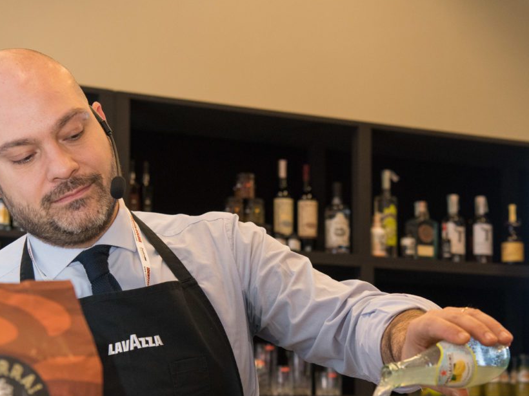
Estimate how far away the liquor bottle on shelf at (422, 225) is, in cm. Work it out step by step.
Edges: (422, 200), (422, 257)
Actual size ≈ 21.7 cm
Apparent size = 257 - 200 = 57 px
Focal length ≈ 910 px
Depth = focal length · actual size / apparent size = 910 · 21.7 / 57 = 346.4 cm
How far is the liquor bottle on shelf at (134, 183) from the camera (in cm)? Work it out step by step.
Edges: (133, 161), (132, 210)
Actual size ≈ 16.6 cm
Apparent size = √((133 - 132)² + (210 - 161)²) = 49 px
Depth = focal length · actual size / apparent size = 910 · 16.6 / 49 = 308.3 cm
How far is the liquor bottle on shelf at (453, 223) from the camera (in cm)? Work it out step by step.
Edges: (453, 193), (453, 261)
Actual size ≈ 25.7 cm
Apparent size = 261 - 193 = 68 px
Depth = focal length · actual size / apparent size = 910 · 25.7 / 68 = 343.9 cm
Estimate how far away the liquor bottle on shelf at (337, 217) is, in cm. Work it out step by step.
Edges: (337, 182), (337, 253)
Actual size ≈ 24.9 cm
Apparent size = 253 - 182 = 71 px
Depth = focal length · actual size / apparent size = 910 · 24.9 / 71 = 319.1 cm
